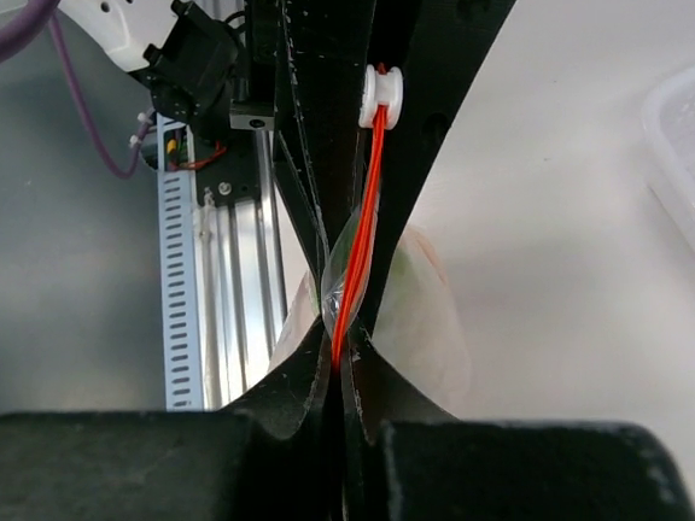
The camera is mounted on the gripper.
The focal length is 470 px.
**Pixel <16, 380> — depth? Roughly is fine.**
51cm.

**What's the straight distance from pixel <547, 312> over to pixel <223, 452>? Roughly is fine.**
43cm.

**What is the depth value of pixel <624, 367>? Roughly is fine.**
40cm.

